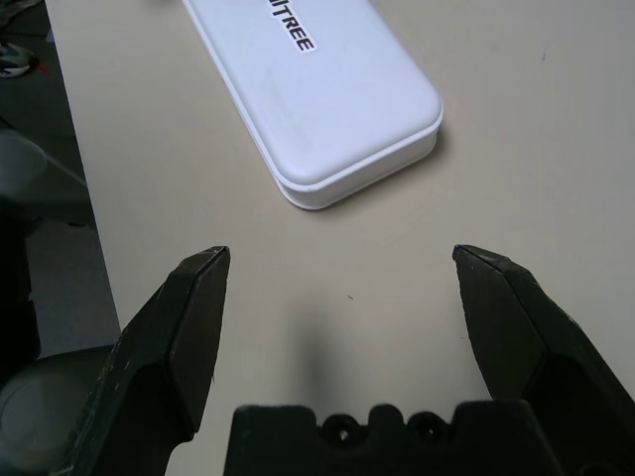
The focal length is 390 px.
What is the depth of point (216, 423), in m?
0.168
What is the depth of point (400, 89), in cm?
18.1
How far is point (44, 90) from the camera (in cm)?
99.3
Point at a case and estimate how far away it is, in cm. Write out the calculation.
Position in the image: (327, 89)
Edge pixels: (239, 112), (391, 33)
Size in pixels = sqrt((391 - 239)^2 + (112 - 33)^2) = 171 px
Real size ≈ 8.5 cm
Distance = focal length * real size / size in pixels = 390 * 8.5 / 171 = 19.4 cm
